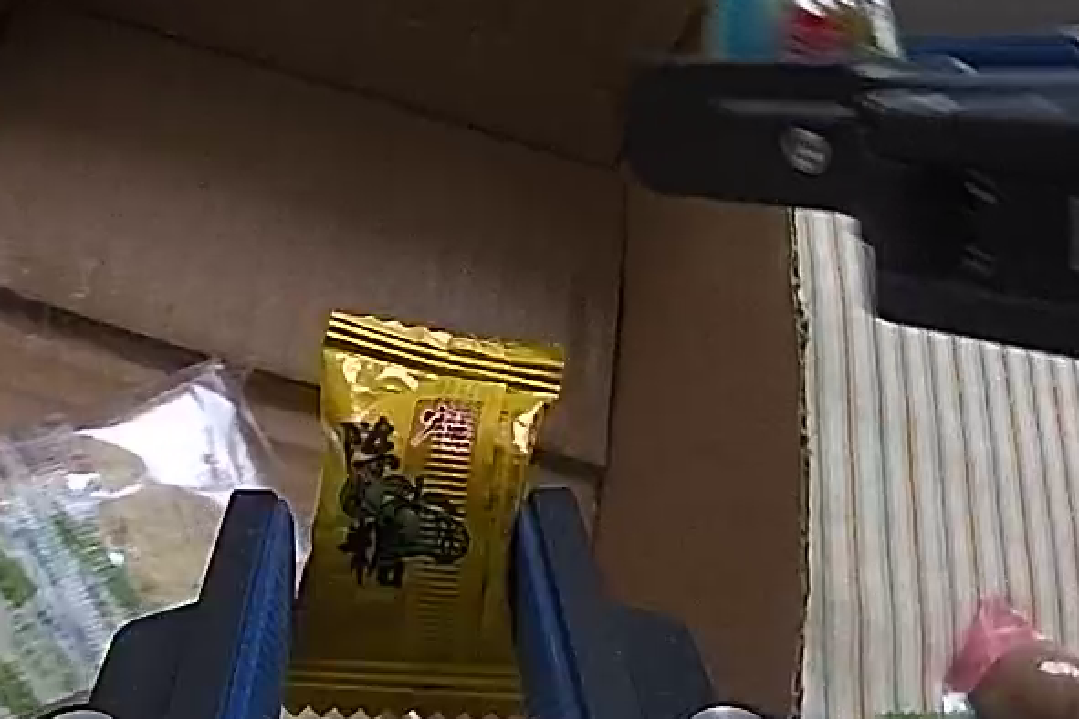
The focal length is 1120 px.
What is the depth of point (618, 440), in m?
0.225
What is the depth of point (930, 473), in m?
0.248
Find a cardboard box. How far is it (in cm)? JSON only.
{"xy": [165, 81], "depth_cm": 25.0}
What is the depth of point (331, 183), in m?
0.246
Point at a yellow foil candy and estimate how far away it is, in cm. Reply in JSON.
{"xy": [428, 418], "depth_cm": 12.2}
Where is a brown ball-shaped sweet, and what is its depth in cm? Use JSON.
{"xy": [1037, 698], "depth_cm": 20.1}
